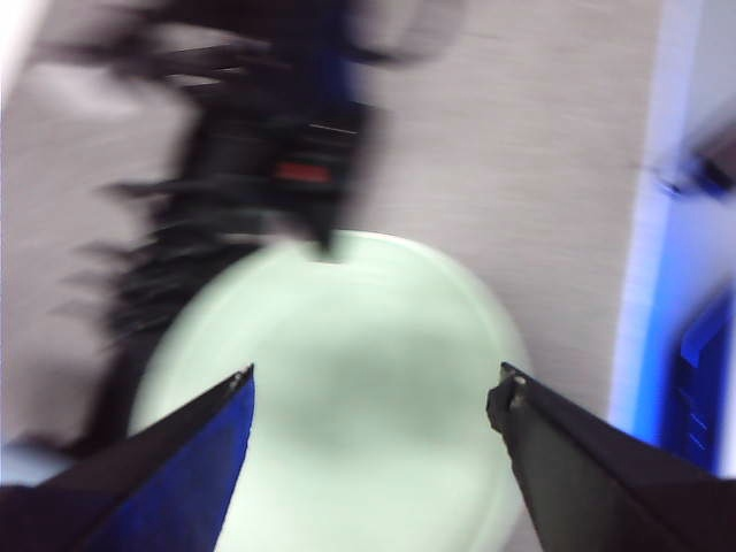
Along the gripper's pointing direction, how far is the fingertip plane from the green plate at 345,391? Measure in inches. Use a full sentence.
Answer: Ignoring sideways offset, the green plate at 345,391 is ahead of the fingertips along the approach axis by 6.6 inches.
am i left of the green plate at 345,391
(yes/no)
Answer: no
